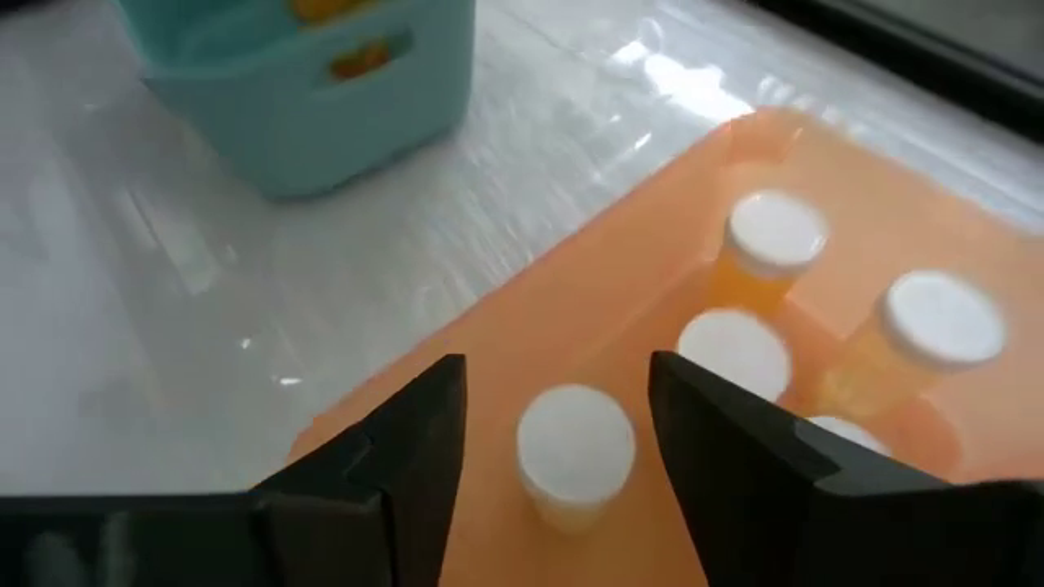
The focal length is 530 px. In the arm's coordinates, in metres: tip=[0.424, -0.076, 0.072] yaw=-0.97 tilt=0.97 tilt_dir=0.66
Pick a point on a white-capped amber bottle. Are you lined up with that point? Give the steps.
White-capped amber bottle: pixel (573, 450)
Going straight down, the gripper lands at: (568, 406)
Gap right in the image ≈ 0.001 m
Gap up in the image ≈ -0.011 m
Image right, in the arm's axes = (cos(yaw), sin(yaw)) = (cos(-0.97), sin(-0.97)) = (0.565, -0.825)
Image up, in the arm's axes = (-sin(yaw), cos(yaw)) = (0.825, 0.565)
Move = gap right · image right + gap up · image up = 0.001 · (0.565, -0.825) + (-0.011) · (0.825, 0.565) = (-0.009, -0.007) m
Goal = tip + move = (0.424, -0.076) + (-0.009, -0.007) = (0.415, -0.083) m
Length of the move = √((-0.009)² + (-0.007)²) = 0.011 m
Lined up (within 0.02 m)? 0.011 < 0.02, so yes
